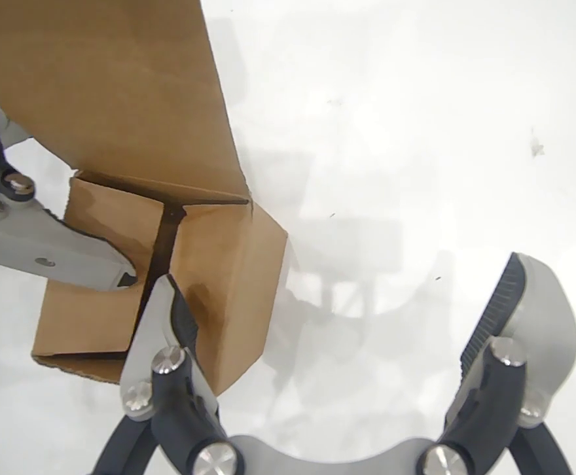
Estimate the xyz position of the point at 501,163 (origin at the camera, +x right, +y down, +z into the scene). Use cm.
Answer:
(13.2, -4.6, 17.8)

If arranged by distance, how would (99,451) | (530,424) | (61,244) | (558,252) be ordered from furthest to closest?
1. (99,451)
2. (558,252)
3. (61,244)
4. (530,424)

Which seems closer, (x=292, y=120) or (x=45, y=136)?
(x=45, y=136)

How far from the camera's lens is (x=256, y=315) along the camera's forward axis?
0.536ft

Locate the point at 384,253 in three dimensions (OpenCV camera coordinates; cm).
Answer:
(6.1, 0.9, 18.3)

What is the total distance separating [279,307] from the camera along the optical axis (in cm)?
19.0

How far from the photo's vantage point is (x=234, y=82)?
21.7 centimetres

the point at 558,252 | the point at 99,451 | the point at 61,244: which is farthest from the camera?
the point at 99,451

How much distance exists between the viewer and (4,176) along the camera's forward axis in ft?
0.341

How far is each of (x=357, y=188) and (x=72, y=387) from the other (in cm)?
22.7

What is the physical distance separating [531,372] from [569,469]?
0.079ft

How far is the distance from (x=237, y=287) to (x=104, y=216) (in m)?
0.065

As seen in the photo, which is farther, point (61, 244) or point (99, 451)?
point (99, 451)

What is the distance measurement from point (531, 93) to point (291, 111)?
15.2 centimetres

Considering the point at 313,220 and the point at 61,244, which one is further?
the point at 313,220

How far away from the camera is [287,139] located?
204 millimetres

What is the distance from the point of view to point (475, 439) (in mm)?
54

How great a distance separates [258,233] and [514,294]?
0.334 feet

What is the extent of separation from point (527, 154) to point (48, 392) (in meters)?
0.346

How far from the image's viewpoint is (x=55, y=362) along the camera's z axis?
13.4 cm

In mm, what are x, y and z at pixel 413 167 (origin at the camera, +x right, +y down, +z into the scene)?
(80, -44, 187)

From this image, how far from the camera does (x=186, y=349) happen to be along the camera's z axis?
3.56 inches

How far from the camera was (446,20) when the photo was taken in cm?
19.7
